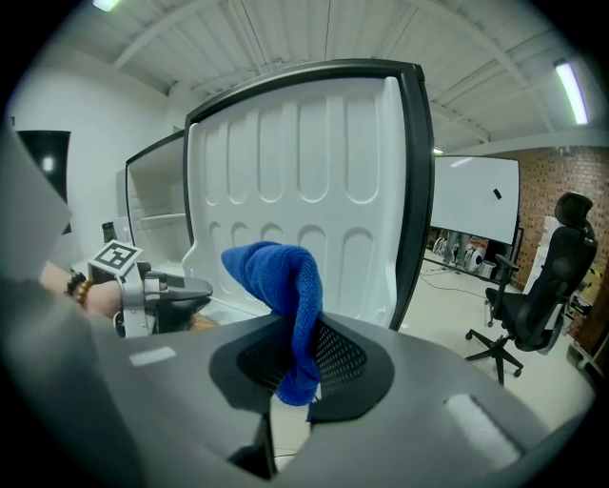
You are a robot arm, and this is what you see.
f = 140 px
1. Calculate the distance from the cloth at <276, 276> to point <392, 172>. Use mm.
158
2. Depth reading at point <222, 144>, in mm?
191
3. Along the viewing direction, how far away is the cloth at <276, 276>, in mm?
82
4. What depth does the camera see point <436, 278> at, in mm?
1799
5. For this image, determine the depth of point <392, 172>. Use mm.
137
6. How far back from point <318, 134> is point <274, 210> along the optical axis, in mm?
41
